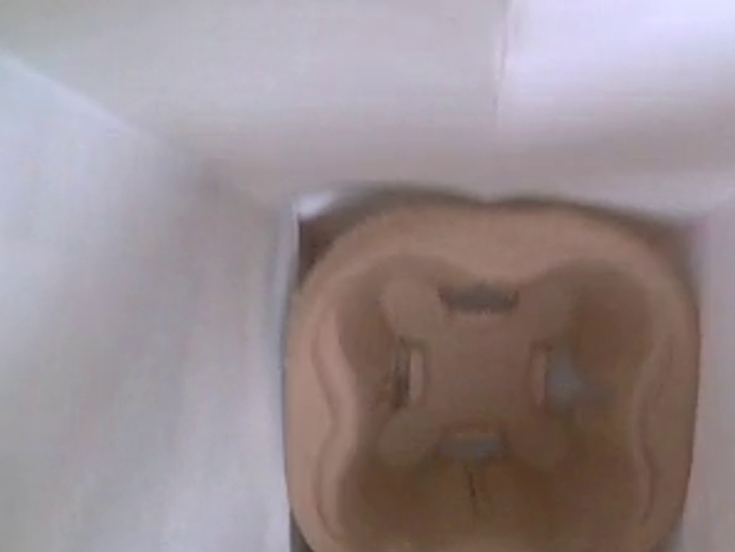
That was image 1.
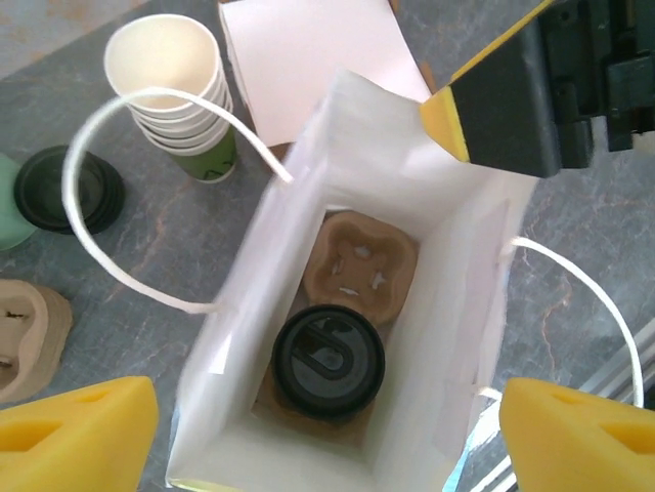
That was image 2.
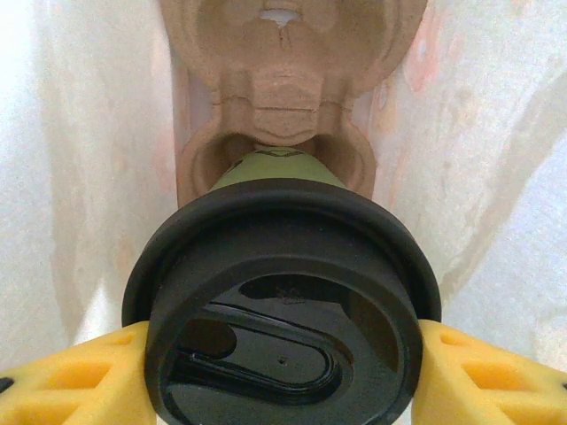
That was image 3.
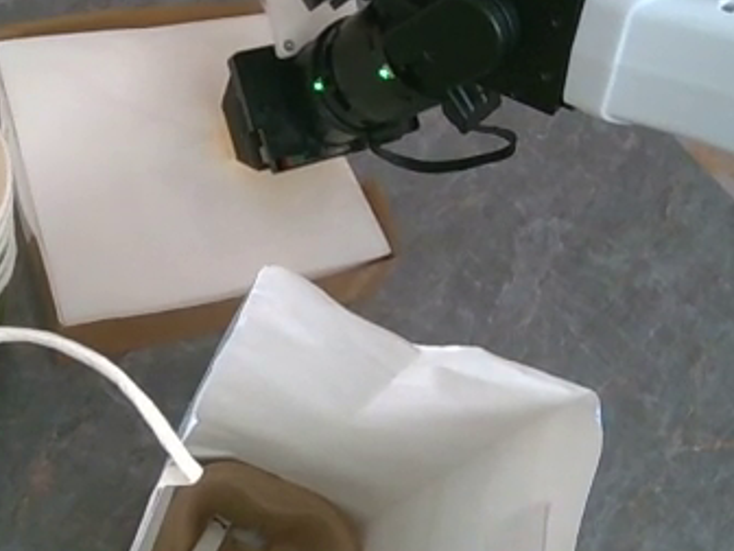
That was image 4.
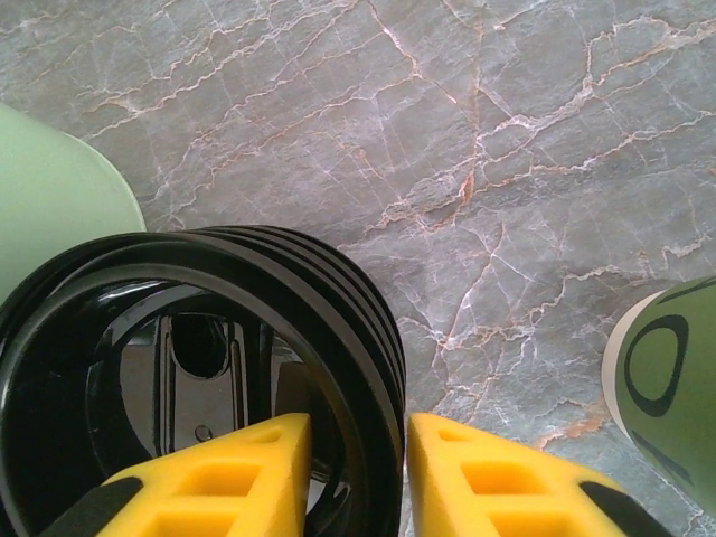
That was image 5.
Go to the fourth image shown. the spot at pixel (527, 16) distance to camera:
0.325 m.
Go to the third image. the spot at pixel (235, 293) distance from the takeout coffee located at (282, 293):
0.010 m.
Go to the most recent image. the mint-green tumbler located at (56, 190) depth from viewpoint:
0.122 m.
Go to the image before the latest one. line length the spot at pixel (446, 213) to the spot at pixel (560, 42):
0.309 m.
